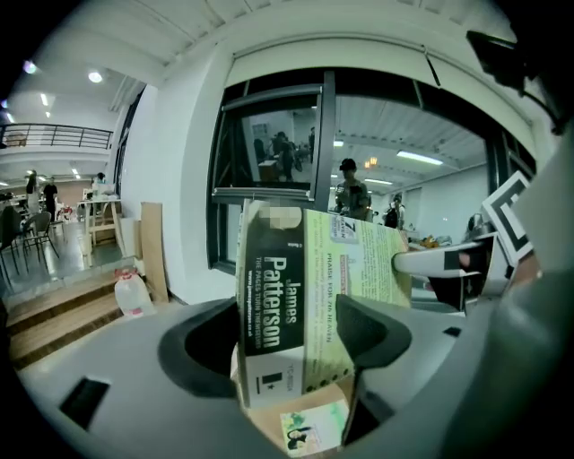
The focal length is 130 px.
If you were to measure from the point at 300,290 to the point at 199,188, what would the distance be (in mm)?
1123

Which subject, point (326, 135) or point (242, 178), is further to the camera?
point (242, 178)

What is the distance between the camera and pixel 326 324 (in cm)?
10.1

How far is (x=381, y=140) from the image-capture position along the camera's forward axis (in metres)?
2.343

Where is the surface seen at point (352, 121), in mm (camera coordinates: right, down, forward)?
(1261, -2118, 2002)

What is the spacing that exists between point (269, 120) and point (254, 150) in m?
0.247

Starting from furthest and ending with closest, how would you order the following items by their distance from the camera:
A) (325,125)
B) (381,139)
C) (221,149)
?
(381,139) → (221,149) → (325,125)

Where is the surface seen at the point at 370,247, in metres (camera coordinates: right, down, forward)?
(0.093, 0.018, 0.133)

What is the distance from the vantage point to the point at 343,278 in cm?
11.3

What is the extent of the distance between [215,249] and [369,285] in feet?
4.231

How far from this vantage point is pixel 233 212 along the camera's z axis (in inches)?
50.51

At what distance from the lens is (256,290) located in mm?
94

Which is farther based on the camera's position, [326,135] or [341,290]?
[326,135]

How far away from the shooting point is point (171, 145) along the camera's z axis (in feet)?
2.467

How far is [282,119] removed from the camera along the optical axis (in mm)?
781

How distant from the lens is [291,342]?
92mm

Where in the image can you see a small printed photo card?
[314,429]

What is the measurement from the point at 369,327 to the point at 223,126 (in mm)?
1381
